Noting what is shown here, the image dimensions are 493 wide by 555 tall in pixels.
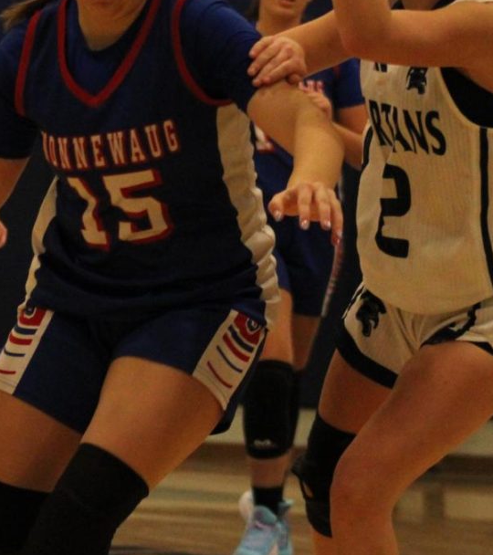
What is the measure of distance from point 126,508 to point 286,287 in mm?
5505

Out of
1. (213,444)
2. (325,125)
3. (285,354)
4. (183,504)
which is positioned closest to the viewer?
(325,125)

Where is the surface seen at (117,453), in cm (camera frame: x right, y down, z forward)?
(-22, 30, 644)

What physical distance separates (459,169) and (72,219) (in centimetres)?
73

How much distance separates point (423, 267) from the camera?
6.80 m

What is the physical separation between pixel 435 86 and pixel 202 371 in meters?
0.66

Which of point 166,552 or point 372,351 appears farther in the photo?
point 166,552

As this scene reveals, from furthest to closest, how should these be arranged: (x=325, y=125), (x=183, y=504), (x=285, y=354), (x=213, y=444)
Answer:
1. (x=213, y=444)
2. (x=183, y=504)
3. (x=285, y=354)
4. (x=325, y=125)

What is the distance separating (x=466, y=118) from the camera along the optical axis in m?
6.71

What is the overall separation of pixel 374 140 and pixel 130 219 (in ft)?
1.91

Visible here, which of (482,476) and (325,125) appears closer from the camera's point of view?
(325,125)

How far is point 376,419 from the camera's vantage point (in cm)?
669

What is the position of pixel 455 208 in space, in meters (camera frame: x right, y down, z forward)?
(0.37, -0.12, 6.77)

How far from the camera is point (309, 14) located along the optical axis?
1949 centimetres

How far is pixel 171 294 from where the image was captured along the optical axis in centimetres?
672

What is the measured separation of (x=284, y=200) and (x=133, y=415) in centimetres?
76

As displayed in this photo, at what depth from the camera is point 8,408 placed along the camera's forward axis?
6.78m

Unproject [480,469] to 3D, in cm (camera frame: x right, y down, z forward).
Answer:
(128, 105, 2084)

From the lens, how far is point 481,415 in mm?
6736

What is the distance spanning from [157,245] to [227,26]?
0.43 m

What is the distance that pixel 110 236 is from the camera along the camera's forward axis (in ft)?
22.3

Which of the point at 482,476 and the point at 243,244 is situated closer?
the point at 243,244

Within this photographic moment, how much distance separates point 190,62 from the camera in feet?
21.9
